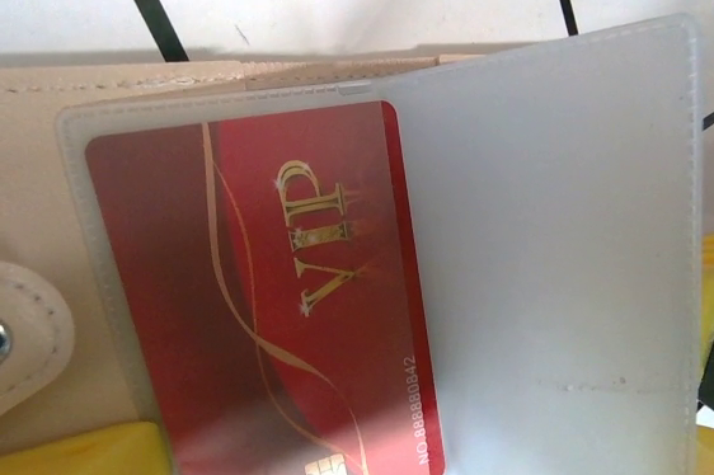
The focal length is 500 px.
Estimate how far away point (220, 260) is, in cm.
9.1
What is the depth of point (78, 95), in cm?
8.3
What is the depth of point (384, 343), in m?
0.11
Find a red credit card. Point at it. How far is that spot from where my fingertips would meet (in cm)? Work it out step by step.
Where the fingertips would meet: at (411, 447), depth ≈ 9.4 cm
Red credit card: at (261, 325), depth ≈ 9.6 cm
Forward = object depth - fingertip depth = 9.6 - 9.4 = 0.2 cm
Right of the fingertips ≈ -2.9 cm
Down from the fingertips ≈ -2.3 cm
Straight-line distance = √(forward² + right² + down²) = √(0.2² + (-2.9)² + (-2.3)²) = 3.7 cm
